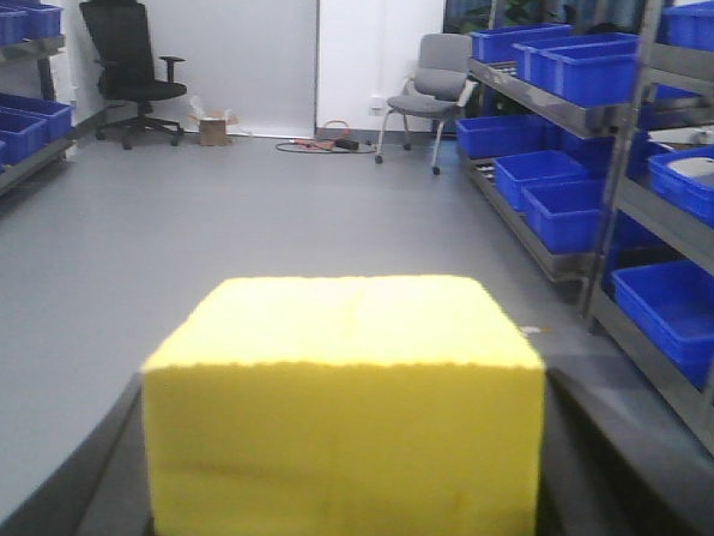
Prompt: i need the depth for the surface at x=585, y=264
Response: approx. 7 feet

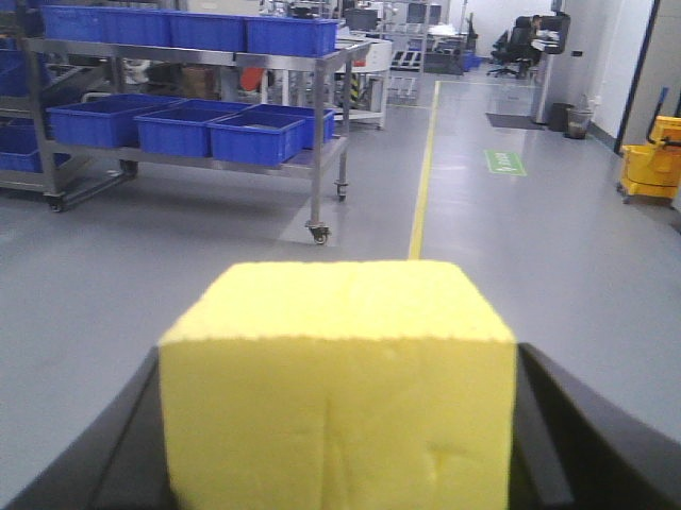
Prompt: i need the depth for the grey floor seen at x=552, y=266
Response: approx. 8 feet

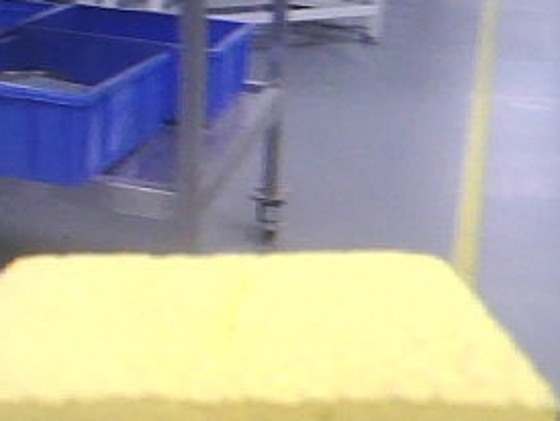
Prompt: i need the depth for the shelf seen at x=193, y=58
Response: approx. 5 feet

